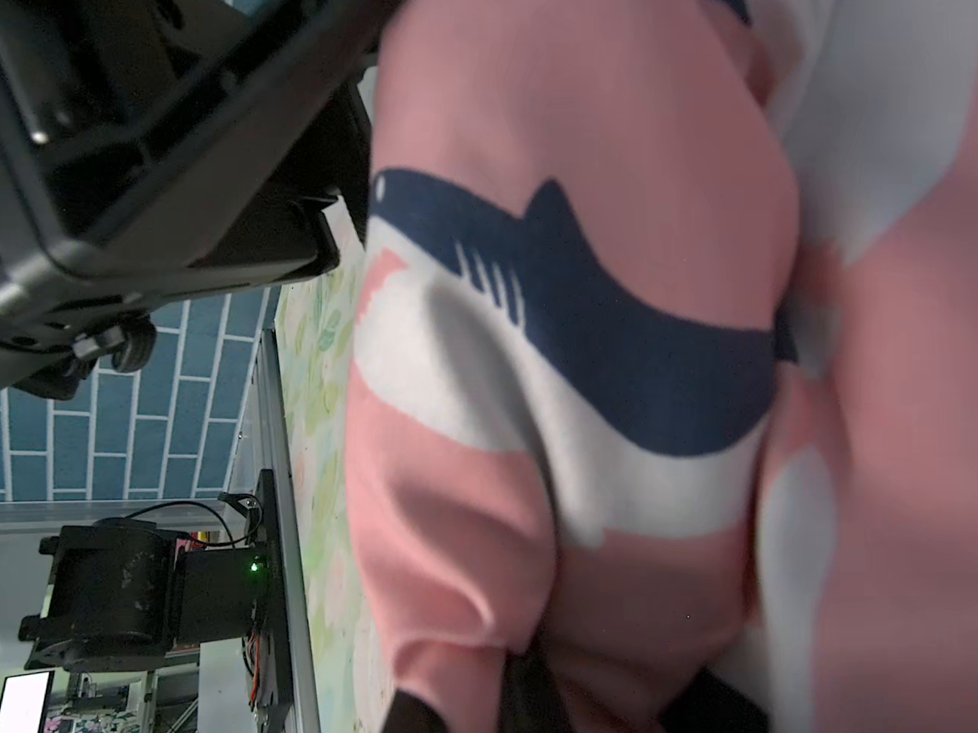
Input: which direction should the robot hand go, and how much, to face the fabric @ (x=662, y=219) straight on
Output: 2.6 cm right, 7.1 cm up
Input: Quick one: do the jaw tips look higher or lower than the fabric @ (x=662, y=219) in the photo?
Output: lower
